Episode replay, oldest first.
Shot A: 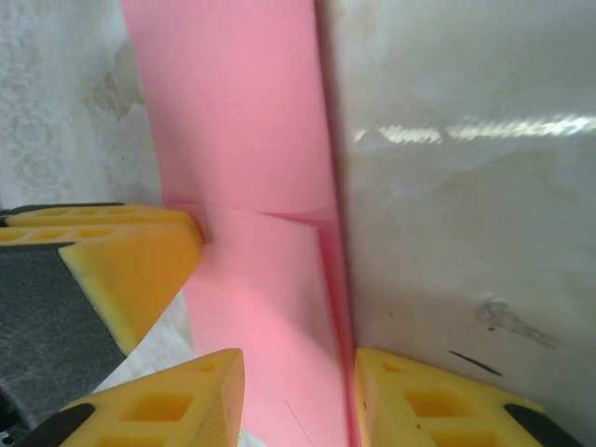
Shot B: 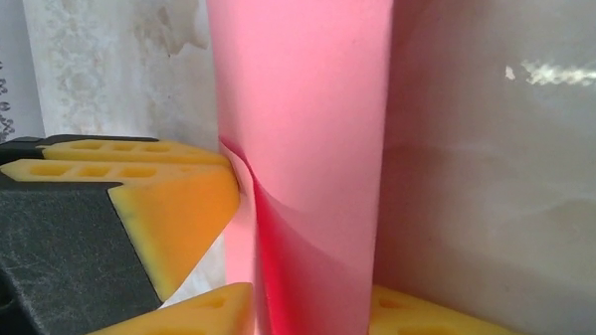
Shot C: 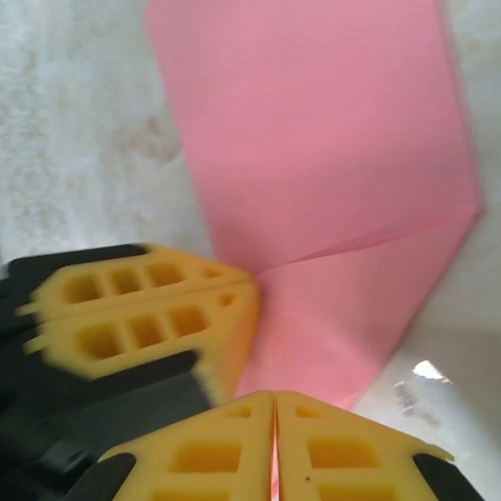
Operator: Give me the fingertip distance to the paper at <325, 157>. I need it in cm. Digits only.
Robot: 6.4
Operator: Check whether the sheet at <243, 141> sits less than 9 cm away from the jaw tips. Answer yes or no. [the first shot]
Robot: Yes
